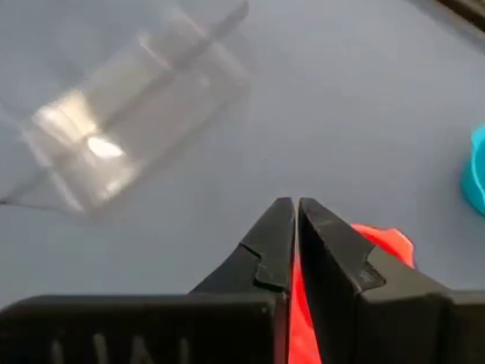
### Which thirds line would the basket near (97, 99) have to cross the centre of the frame to reach: right or left?
right

### To get the basket near (97, 99) out of the picture by the longest sideways route, do I slide it left or right?
right

